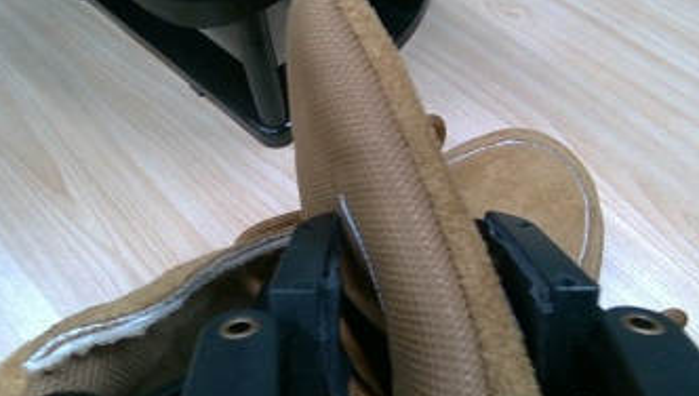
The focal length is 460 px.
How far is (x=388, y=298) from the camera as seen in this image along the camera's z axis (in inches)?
2.87

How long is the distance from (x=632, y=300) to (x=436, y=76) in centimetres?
17.6

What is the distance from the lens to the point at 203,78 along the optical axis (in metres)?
0.289

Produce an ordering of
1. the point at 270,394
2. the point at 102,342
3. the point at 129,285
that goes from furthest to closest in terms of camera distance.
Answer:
1. the point at 129,285
2. the point at 102,342
3. the point at 270,394

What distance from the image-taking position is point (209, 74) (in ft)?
0.950

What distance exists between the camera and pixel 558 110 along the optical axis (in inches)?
11.29

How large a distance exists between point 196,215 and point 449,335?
21.6cm

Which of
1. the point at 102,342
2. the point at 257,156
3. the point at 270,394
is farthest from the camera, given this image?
the point at 257,156

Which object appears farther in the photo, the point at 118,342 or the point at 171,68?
the point at 171,68

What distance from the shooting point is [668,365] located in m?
0.057

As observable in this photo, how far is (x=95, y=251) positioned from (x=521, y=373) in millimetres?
244

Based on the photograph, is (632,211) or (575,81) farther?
(575,81)

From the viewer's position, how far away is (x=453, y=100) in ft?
0.955

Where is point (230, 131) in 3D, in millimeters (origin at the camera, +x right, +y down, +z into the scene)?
(-71, -40, 282)

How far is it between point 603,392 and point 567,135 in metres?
0.244

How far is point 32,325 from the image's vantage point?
22.9cm

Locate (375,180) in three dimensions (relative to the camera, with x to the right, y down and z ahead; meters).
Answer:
(0.004, -0.003, 0.076)

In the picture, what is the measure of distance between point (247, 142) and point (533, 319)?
23.0 centimetres

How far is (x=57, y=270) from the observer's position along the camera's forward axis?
0.242 metres

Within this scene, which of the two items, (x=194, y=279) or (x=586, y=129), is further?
(x=586, y=129)

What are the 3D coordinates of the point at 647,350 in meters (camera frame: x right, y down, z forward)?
(0.041, 0.021, 0.060)

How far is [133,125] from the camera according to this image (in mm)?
285

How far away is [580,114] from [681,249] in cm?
9.9
